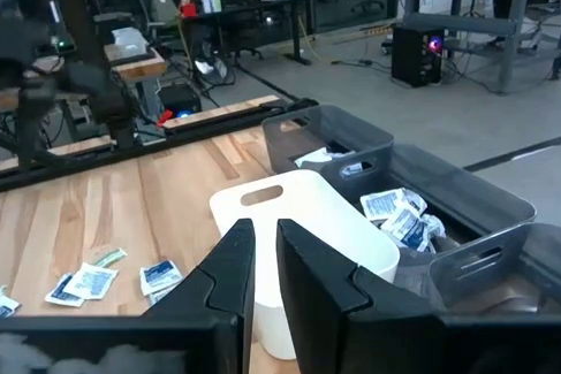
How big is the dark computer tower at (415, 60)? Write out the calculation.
Real span ~ 46.6 cm
Endpoints: (414, 87), (418, 28)
Span in the image = sqrt((418 - 414)**2 + (87 - 28)**2) = 59 px
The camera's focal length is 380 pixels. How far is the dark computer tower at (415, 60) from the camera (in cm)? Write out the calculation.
Distance from the camera = focal length * real span / span in the image = 380 * 46.6 / 59 = 300.1 cm
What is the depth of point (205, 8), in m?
3.895
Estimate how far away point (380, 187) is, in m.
0.513
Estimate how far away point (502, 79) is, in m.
2.577
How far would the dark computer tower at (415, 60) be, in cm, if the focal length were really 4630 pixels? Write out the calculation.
Distance from the camera = focal length * real span / span in the image = 4630 * 46.6 / 59 = 3656.9 cm
